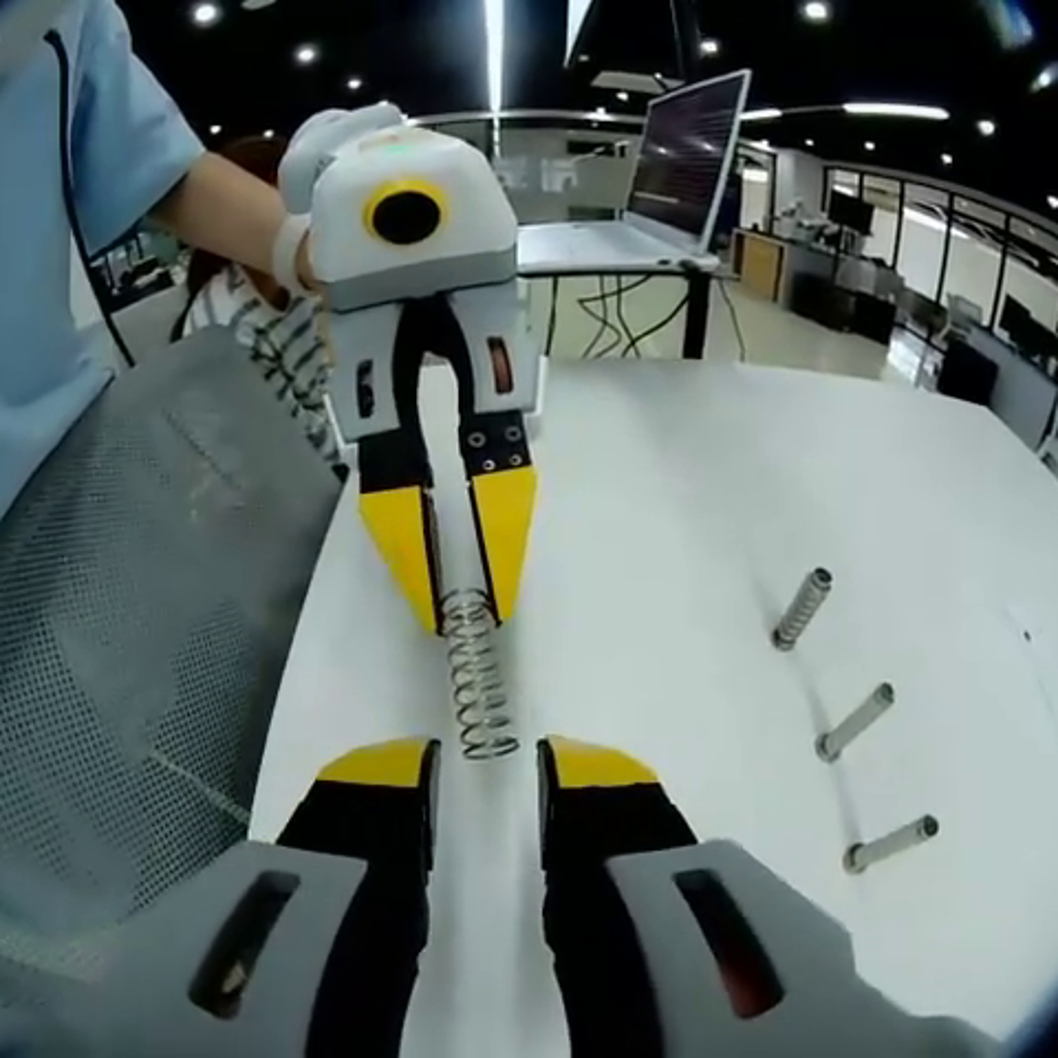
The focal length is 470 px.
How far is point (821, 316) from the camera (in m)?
3.192
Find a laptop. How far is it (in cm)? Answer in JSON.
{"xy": [662, 232], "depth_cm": 46.9}
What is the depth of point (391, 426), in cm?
15.3
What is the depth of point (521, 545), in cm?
14.2
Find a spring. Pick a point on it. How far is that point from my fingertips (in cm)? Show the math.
Where the fingertips would meet: at (491, 751), depth: about 12.5 cm
Spring: at (481, 699), depth: about 13.2 cm
Ahead = object depth - fingertip depth = 13.2 - 12.5 = 0.7 cm
Right of the fingertips: about -0.3 cm
Down from the fingertips: about -1.4 cm
Distance = sqrt(ahead^2 + right^2 + down^2) = sqrt(0.7^2 + (-0.3)^2 + (-1.4)^2) = 1.6 cm
